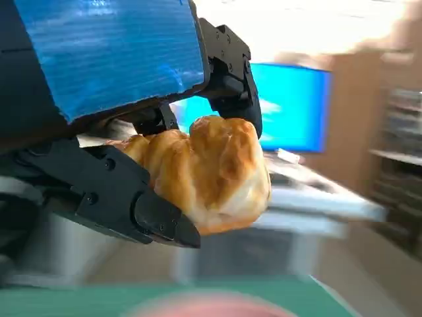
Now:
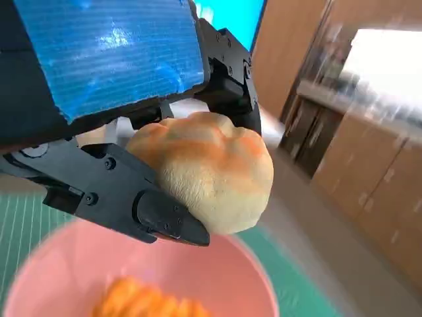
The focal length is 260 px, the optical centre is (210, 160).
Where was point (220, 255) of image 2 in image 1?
out of view
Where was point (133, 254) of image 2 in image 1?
out of view
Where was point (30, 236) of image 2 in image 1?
out of view
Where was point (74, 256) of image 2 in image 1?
out of view
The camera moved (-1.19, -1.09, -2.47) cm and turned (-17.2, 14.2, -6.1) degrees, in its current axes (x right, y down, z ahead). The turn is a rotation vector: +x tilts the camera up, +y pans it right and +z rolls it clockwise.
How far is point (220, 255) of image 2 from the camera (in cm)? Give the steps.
Same point in image 1: out of view, so can't triangulate
Estimated depth: about 28.9 cm
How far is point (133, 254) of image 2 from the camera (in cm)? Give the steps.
Same point in image 1: out of view, so can't triangulate
Estimated depth: about 28.4 cm
